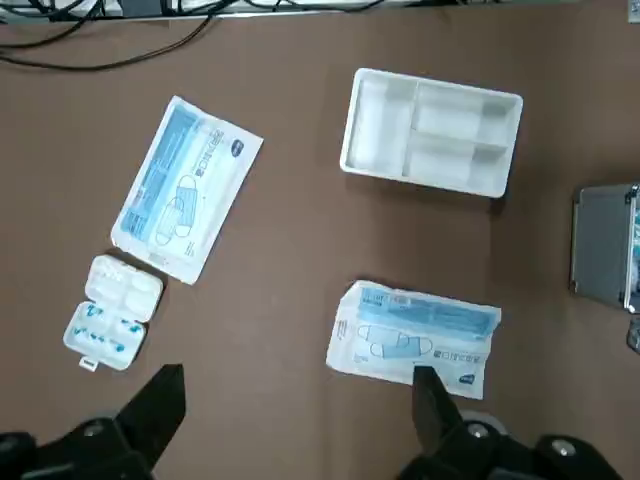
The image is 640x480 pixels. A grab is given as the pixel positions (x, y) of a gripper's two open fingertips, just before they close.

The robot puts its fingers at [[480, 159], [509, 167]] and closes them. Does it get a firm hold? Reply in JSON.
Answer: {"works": true}

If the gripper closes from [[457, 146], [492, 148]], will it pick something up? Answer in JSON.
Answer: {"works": false, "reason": "too_narrow"}

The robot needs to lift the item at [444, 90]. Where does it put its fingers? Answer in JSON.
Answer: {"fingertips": [[439, 152], [445, 121]]}

